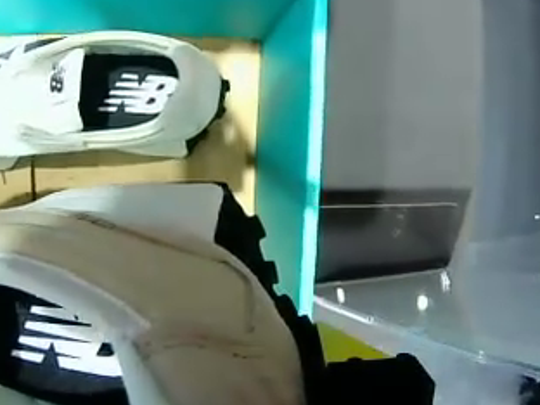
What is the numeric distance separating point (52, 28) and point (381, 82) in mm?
326

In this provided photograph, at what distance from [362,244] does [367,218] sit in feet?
0.096

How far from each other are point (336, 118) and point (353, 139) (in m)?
0.029

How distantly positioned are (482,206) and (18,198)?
5.395ft

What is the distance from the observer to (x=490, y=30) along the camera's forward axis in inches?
50.57

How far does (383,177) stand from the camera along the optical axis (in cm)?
38.0

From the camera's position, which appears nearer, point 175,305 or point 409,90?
point 175,305

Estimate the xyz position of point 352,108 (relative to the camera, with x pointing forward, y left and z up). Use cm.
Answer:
(35.5, -8.2, 9.5)

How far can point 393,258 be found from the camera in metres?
0.404

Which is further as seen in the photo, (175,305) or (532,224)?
(532,224)

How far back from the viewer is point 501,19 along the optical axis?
1285mm

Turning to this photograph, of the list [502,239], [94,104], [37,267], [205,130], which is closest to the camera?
[37,267]

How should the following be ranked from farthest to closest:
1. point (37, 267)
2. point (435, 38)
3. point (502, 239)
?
point (502, 239)
point (435, 38)
point (37, 267)

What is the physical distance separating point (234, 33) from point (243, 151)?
0.350 feet

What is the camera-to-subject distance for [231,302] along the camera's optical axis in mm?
86

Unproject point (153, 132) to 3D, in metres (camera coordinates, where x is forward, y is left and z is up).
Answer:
(0.214, 0.072, 0.042)

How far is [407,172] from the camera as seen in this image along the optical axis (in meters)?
0.386

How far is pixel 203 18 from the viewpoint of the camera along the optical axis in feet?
0.844

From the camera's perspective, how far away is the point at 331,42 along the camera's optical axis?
0.335 m

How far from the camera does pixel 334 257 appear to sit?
382 millimetres

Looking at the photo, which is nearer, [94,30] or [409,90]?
[94,30]

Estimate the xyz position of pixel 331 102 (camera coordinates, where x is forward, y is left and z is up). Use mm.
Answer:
(348, -60, 98)

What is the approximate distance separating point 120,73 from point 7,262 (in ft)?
0.700
